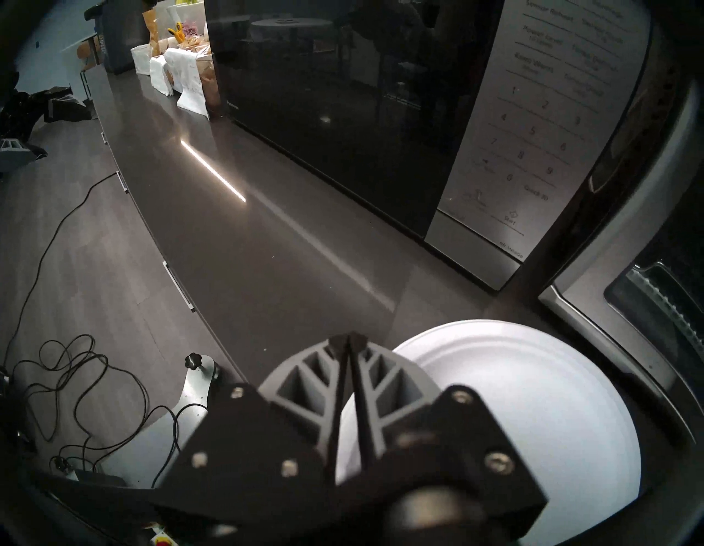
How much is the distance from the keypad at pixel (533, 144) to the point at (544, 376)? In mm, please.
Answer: 173 mm.
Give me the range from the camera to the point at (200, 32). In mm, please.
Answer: 650 mm.
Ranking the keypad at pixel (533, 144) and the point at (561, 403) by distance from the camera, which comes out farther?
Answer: The point at (561, 403).
